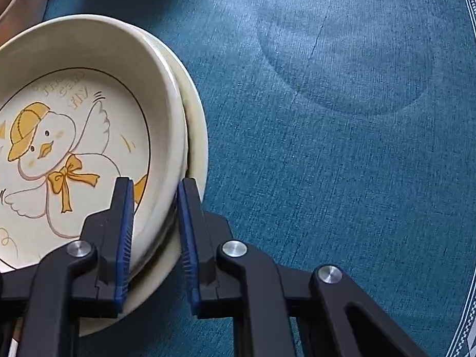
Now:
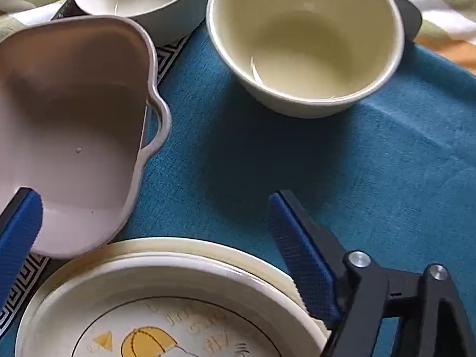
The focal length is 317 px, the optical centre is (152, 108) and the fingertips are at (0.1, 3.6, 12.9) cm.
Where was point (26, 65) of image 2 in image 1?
out of view
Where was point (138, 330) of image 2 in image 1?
[23, 110]
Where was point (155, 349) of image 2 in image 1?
[34, 120]
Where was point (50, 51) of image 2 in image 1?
out of view
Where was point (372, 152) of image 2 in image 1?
out of view
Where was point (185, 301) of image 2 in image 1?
[56, 73]
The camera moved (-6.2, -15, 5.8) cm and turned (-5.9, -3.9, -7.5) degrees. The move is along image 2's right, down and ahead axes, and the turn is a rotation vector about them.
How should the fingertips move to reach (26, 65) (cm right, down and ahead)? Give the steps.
In image 1: out of view, so can't triangulate
Estimated depth ≈ 22.9 cm
Right of the camera ≈ -9.7 cm
Down from the camera ≈ -3.4 cm
Offset = (right, down, depth) − fingertips = (-9.7, -3.4, 22.9) − (0.1, 3.6, 12.9) = (-9.8, -7.0, 10.0) cm
Would closing now pinch that exact spot? no
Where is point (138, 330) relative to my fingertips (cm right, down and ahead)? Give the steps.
In image 1: (23, 110)
Lens distortion: too large to triangulate
Estimated depth ≈ 14.2 cm
Right of the camera ≈ -0.7 cm
Down from the camera ≈ 12.1 cm
Offset = (right, down, depth) − fingertips = (-0.7, 12.1, 14.2) − (0.1, 3.6, 12.9) = (-0.8, 8.5, 1.3) cm
Would closing now pinch that exact spot? no
